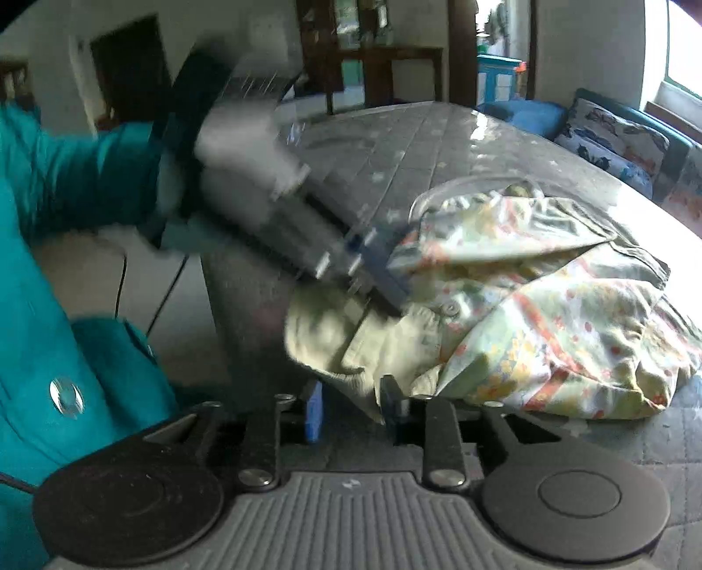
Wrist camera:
camera-to-point (532, 92) distance - 1635 millimeters
depth of point (202, 63) - 122 millimeters
point (135, 174) distance from lens - 220 millimeters
point (548, 358) distance from lens - 199 millimeters
point (428, 383) camera depth - 196 millimeters
distance from camera to point (593, 337) - 218 millimeters
point (318, 35) depth (from camera) - 3435 millimeters
real distance point (318, 35) to point (428, 383) - 5070 millimeters
